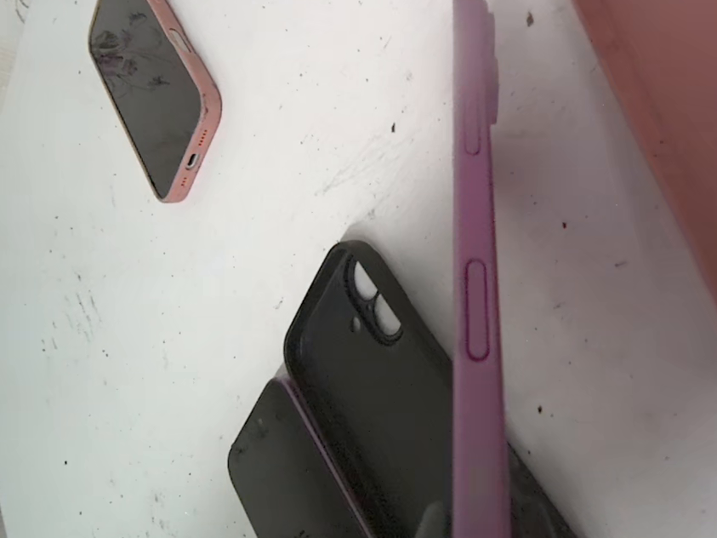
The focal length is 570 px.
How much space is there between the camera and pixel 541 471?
18.5cm

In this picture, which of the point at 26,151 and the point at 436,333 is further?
the point at 26,151

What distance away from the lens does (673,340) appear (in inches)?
5.78

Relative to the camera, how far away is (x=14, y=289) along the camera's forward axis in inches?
23.43

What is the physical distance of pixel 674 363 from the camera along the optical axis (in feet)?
0.48

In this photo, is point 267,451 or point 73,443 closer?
point 267,451

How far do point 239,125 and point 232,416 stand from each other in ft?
0.46

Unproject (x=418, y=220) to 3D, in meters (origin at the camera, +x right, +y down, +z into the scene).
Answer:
(0.024, -0.017, 0.219)

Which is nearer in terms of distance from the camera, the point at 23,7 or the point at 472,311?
the point at 472,311

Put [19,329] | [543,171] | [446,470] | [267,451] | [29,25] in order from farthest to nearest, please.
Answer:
1. [19,329]
2. [29,25]
3. [267,451]
4. [446,470]
5. [543,171]

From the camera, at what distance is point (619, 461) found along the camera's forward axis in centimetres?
16.3

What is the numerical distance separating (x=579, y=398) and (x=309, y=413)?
0.13 metres

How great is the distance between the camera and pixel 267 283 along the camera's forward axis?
0.30 metres

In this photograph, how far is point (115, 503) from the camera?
0.45m

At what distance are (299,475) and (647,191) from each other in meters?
0.19

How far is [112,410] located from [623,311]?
379 mm

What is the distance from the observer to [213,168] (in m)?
0.33

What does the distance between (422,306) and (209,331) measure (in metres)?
0.16

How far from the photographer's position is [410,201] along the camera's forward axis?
0.22 metres

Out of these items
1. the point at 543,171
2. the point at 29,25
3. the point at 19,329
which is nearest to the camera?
the point at 543,171

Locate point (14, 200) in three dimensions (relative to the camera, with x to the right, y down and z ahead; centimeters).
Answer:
(-29.4, -6.1, 58.8)

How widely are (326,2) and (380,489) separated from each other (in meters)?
0.19

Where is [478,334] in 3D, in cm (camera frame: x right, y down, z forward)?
(1.9, 0.9, 8.9)
